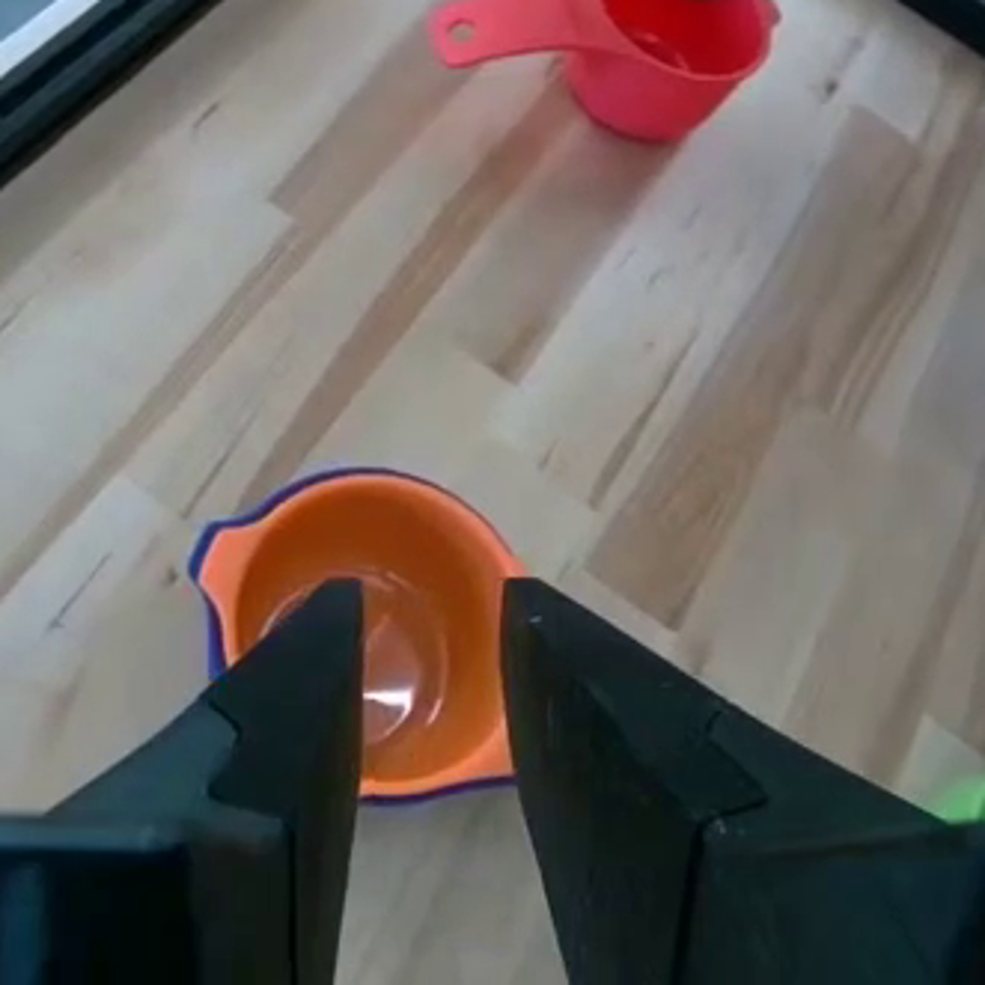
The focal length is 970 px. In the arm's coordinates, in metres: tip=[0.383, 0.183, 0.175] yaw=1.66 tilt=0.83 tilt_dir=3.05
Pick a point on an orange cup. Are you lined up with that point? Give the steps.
Orange cup: pixel (430, 599)
Going straight down, the gripper lands at: (266, 815)
Gap right in the picture ≈ 0.038 m
Gap up in the picture ≈ 0.053 m
Picture right, in the arm's axes = (cos(yaw), sin(yaw)) = (cos(1.66), sin(1.66)) = (-0.089, 0.996)
Picture up, in the arm's axes = (-sin(yaw), cos(yaw)) = (-0.996, -0.089)
Move = gap right × picture right + gap up × picture up = 0.038 × (-0.089, 0.996) + 0.053 × (-0.996, -0.089) = (-0.056, 0.033) m
Goal = tip + move = (0.383, 0.183) + (-0.056, 0.033) = (0.327, 0.216) m
Distance to move = √((-0.056)² + 0.033²) = 0.065 m
Lined up (within 0.02 m)? 0.065 ≥ 0.02, so no
